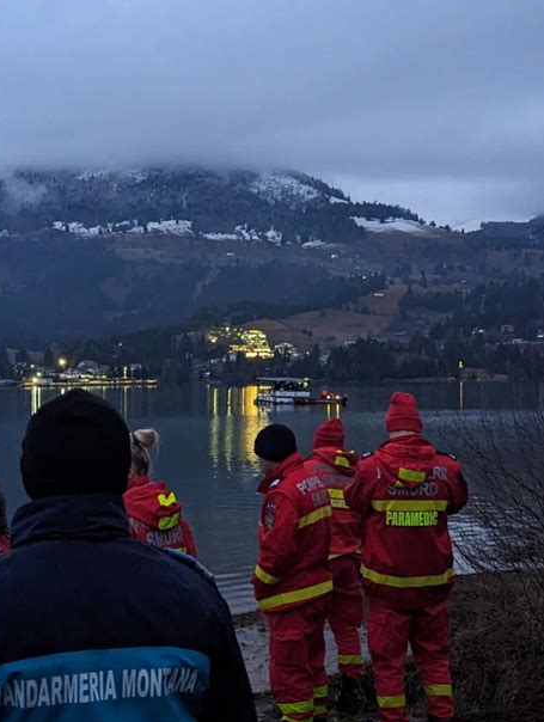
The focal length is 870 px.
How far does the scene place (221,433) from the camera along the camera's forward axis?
62.7m

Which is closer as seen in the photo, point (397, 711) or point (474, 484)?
point (397, 711)

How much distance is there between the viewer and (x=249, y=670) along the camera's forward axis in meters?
8.89

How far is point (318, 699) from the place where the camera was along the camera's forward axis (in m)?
5.65

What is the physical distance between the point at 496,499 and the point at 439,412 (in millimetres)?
4754

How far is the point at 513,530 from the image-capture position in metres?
6.88

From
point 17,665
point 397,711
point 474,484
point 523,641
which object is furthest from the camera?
point 474,484

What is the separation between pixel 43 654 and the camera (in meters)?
1.83

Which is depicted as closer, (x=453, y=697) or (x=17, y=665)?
(x=17, y=665)

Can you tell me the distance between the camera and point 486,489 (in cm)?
744

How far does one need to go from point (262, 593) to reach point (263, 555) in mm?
276

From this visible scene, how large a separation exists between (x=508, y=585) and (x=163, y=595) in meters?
5.66

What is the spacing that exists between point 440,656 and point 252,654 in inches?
189

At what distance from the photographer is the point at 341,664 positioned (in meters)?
6.48

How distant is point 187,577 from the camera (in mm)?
2010

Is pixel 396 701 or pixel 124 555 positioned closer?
pixel 124 555

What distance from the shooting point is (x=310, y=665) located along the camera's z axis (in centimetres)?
557

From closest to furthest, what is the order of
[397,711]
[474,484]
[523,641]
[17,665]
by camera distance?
1. [17,665]
2. [397,711]
3. [523,641]
4. [474,484]

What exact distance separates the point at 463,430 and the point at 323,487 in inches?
137

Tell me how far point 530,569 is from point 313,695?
2065 millimetres

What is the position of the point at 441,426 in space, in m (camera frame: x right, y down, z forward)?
(1.99, 0.77, 10.15)

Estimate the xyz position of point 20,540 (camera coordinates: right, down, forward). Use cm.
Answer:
(-57, 41, 196)

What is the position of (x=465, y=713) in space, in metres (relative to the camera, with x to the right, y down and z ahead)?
(1.31, 2.38, 5.83)
